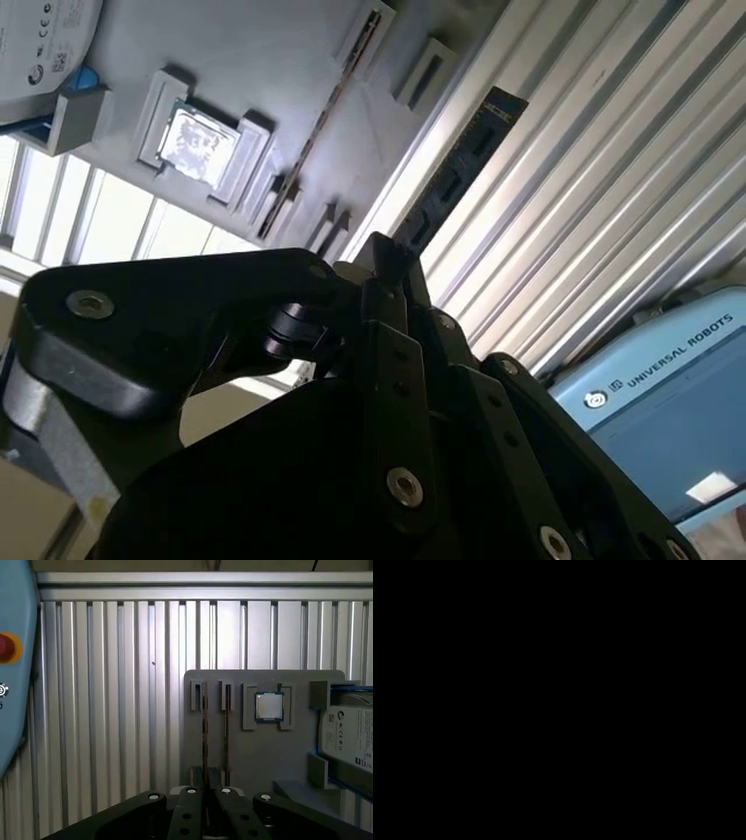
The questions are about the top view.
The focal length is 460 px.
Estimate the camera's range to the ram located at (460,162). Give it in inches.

5.0 inches

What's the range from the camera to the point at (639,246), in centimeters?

31.1 centimeters

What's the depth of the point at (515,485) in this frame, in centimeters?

6.8 centimeters

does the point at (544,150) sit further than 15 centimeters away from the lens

Yes

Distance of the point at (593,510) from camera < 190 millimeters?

Yes

